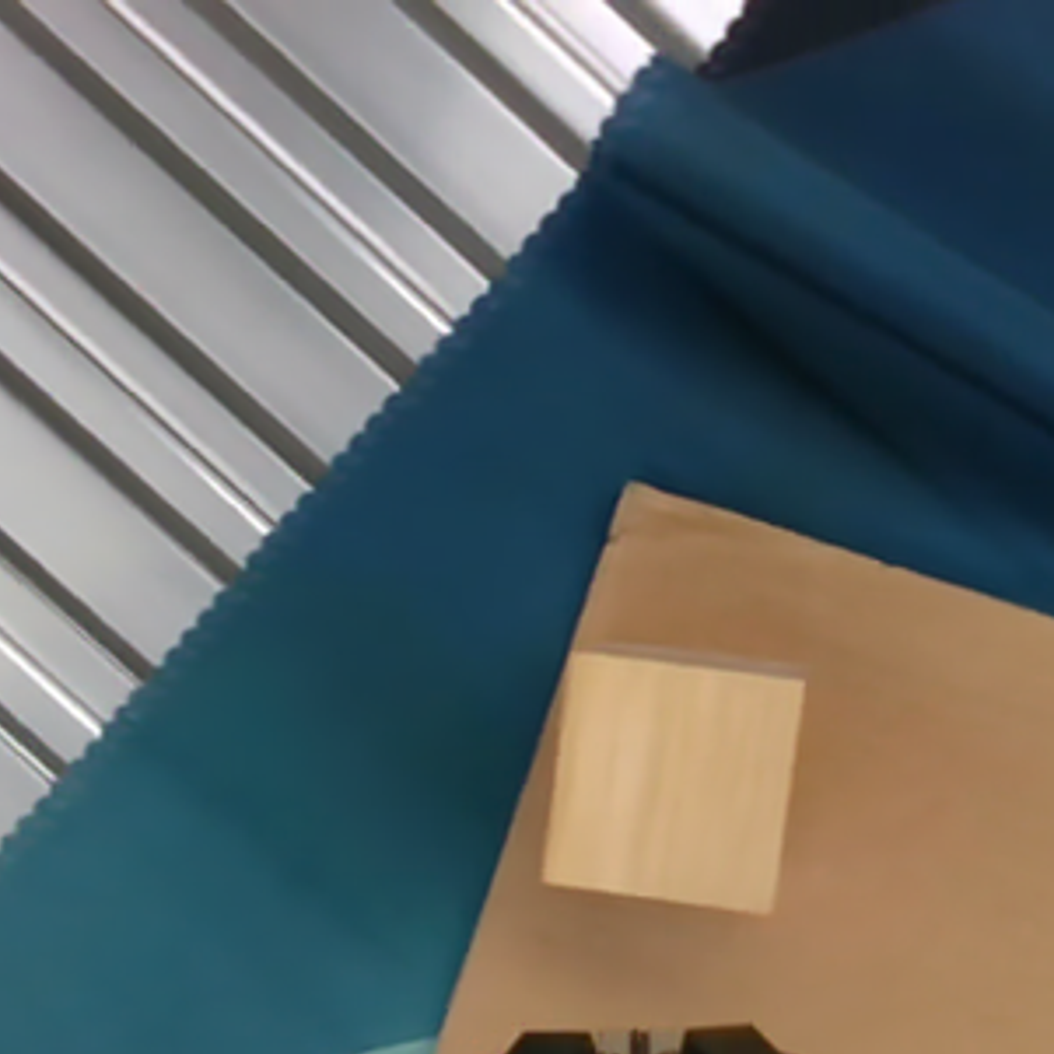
[request] check: width of the block < 0.1 metres?
[reply] Yes.
